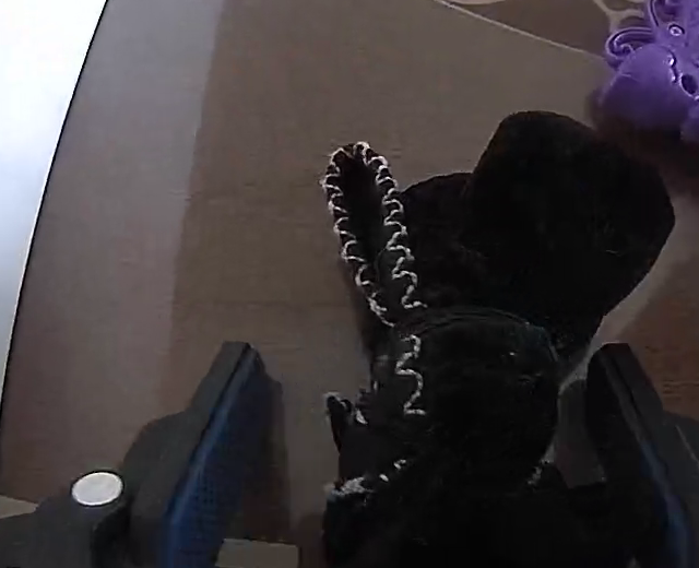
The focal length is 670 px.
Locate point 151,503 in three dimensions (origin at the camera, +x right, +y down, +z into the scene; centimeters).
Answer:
(-2.5, 2.8, 8.0)

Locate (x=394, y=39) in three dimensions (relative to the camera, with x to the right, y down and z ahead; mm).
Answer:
(11, -64, 170)

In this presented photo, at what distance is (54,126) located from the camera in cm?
15.9

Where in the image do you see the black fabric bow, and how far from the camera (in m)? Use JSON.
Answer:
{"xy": [492, 358], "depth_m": 0.097}

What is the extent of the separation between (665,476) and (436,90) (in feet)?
0.372

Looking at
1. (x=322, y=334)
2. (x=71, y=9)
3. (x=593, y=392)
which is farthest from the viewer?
(x=71, y=9)

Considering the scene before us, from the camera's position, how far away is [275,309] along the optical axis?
0.142m

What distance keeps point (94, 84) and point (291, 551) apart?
5.13 inches

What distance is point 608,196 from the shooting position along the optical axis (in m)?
0.109

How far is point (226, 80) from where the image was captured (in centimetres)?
16.8

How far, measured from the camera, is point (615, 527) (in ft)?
0.299

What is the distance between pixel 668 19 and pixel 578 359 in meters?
0.094

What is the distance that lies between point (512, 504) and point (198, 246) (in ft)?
0.295

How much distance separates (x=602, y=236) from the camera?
109 millimetres

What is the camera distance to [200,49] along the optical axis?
0.174 metres

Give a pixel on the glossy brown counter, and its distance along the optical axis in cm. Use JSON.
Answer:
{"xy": [238, 85], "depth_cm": 16.7}

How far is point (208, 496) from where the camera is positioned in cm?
9.0

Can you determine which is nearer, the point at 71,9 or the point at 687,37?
the point at 687,37
